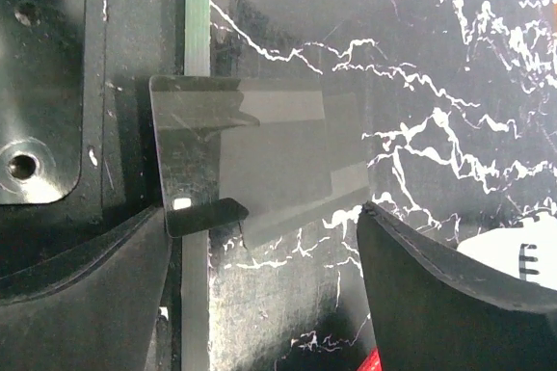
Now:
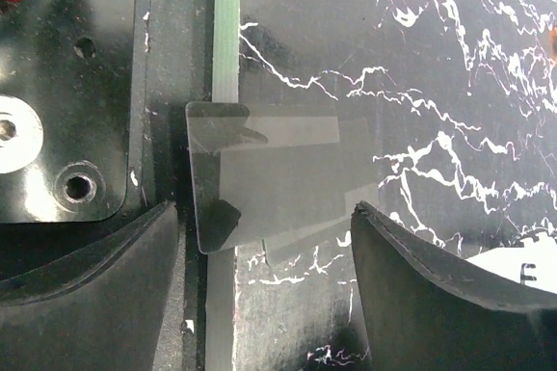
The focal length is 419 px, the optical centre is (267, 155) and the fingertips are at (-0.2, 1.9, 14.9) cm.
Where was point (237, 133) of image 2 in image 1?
[208, 109]
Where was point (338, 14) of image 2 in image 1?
out of view
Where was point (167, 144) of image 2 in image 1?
[134, 121]
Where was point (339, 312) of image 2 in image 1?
[326, 297]
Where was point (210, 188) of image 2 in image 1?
[179, 167]
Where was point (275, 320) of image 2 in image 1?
[254, 306]
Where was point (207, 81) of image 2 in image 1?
[179, 54]
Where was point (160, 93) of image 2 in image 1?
[125, 67]
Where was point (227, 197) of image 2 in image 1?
[200, 177]
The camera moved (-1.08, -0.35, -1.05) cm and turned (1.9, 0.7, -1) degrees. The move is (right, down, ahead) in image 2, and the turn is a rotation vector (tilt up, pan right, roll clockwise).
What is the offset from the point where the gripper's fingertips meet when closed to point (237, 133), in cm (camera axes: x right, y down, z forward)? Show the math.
In image 1: (208, 109)
Lens distortion: small
Corrected for the turn = (208, 109) rotated by (-1.9, -0.7, 1) degrees = (204, 122)
Disparity in x = 204 - 237 = -33 px
Pixels from centre = 204 - 267 = -63 px
Depth = (focal length * move right - pixels from centre * move ahead) / disparity = (419 * (-1.08) - (-63) * (-1.05)) / (-33) = (-452.52 - 66.15) / (-33) = -518.67 / (-33) = 15.7 cm
Right of the camera = (x - centre x) * depth / focal length = (237 - 267) * 15.7 / 419 = -1.1 cm
Down from the camera = (y - centre y) * depth / focal length = (133 - 155) * 15.7 / 419 = -0.8 cm
Offset = (right, down, depth) - fingertips = (-1.1, -0.8, 15.7) - (-0.2, 1.9, 14.9) = (-0.9, -2.7, 0.8) cm
Would closing now pinch that exact spot? no
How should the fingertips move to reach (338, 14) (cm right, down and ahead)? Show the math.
In image 1: out of view, so can't triangulate
Depth by eye ≈ 21.5 cm
Right of the camera = (x - centre x) * depth / focal length = (338 - 267) * 21.5 / 419 = 3.6 cm
Down from the camera = (y - centre y) * depth / focal length = (14 - 155) * 21.5 / 419 = -7.2 cm
Offset = (right, down, depth) - fingertips = (3.6, -7.2, 21.5) - (-0.2, 1.9, 14.9) = (3.8, -9.1, 6.6) cm
Would closing now pinch that exact spot? no
